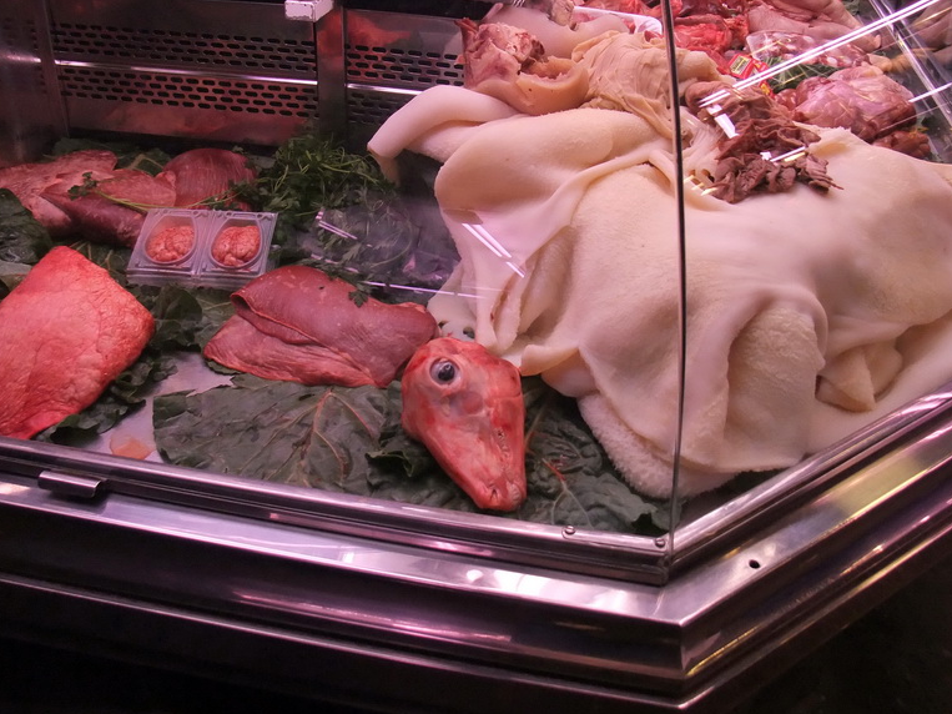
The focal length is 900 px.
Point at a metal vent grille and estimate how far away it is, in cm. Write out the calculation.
Position in the image: (185, 49)
Edge pixels: (53, 39), (316, 59)
Apparent size = sqrt((316 - 53)^2 + (59 - 39)^2) = 264 px
True size ≈ 45.0 cm
Depth = focal length * true size / apparent size = 900 * 45.0 / 264 = 153.4 cm
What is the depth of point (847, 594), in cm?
107.1
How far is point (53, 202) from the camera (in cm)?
144.4
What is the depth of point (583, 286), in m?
1.15
